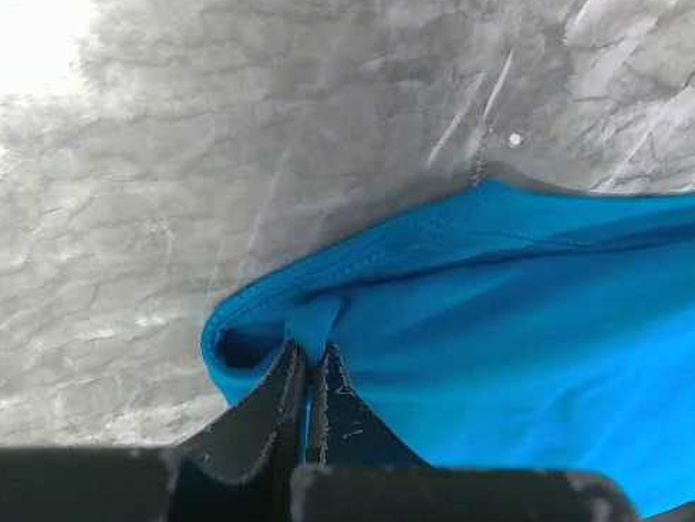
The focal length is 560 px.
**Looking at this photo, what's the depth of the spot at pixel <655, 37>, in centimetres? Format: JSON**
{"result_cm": 13.0}

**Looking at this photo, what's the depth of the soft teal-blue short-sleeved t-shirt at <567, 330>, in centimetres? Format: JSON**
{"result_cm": 16.7}

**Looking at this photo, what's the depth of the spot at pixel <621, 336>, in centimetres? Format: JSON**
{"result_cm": 17.0}

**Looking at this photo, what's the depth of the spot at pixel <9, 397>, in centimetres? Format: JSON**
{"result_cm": 15.4}

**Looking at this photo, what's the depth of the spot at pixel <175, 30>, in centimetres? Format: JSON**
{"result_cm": 10.4}

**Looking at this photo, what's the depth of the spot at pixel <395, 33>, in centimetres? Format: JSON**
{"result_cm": 11.4}

